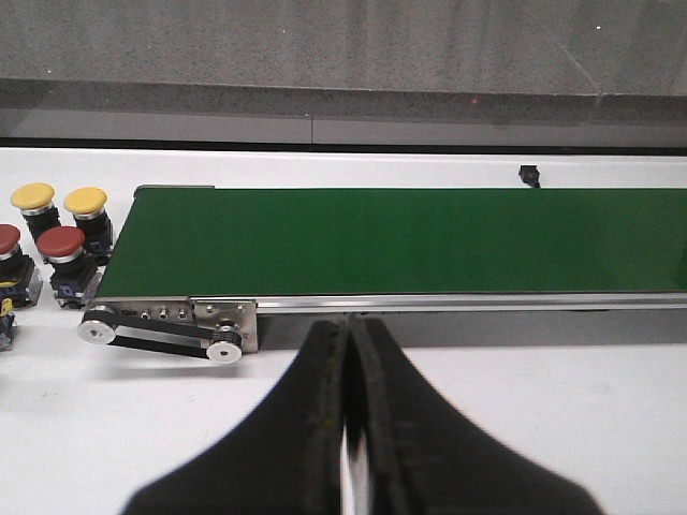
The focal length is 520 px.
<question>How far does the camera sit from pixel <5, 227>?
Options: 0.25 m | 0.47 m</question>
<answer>0.47 m</answer>
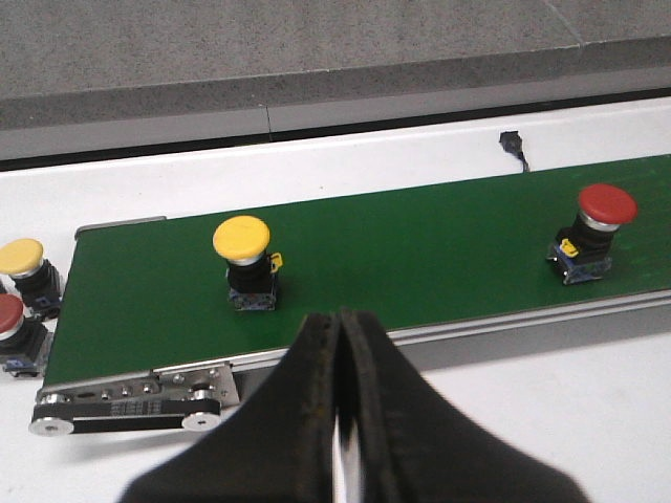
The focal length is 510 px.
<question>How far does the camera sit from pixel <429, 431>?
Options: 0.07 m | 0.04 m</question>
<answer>0.07 m</answer>
